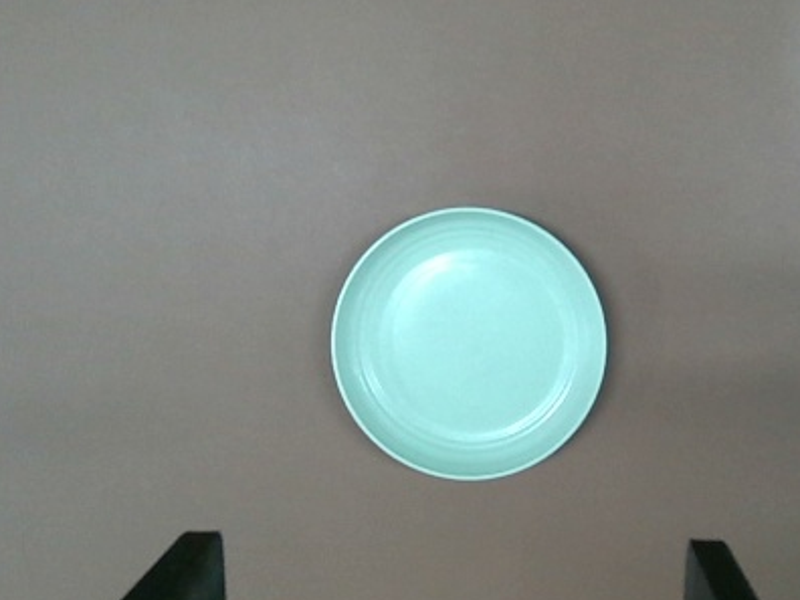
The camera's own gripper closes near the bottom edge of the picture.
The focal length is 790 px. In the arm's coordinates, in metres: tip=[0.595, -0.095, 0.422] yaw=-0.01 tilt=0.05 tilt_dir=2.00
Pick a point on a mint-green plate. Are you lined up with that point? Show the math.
Mint-green plate: at (469, 324)
Spot straight below the gripper: (503, 338)
Offset right in the image ≈ -0.025 m
Offset up in the image ≈ 0.011 m
Image right, in the arm's axes = (cos(yaw), sin(yaw)) = (cos(-0.01), sin(-0.01)) = (1.000, -0.010)
Image up, in the arm's axes = (-sin(yaw), cos(yaw)) = (0.010, 1.000)
Move = offset right × image right + offset up × image up = -0.025 × (1.000, -0.010) + 0.011 × (0.010, 1.000) = (-0.025, 0.011) m
Target = tip + move = (0.595, -0.095) + (-0.025, 0.011) = (0.570, -0.084) m
Distance to move = √((-0.025)² + 0.011²) = 0.027 m
Lined up (within 0.02 m)? 0.027 ≥ 0.02, so no
